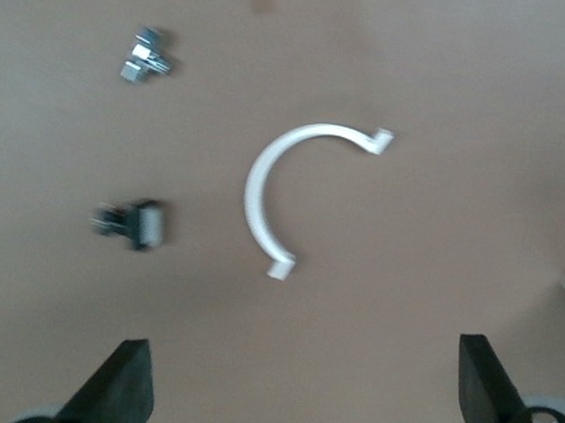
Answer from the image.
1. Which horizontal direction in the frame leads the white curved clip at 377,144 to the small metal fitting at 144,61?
left
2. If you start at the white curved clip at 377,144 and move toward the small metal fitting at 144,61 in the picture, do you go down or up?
up
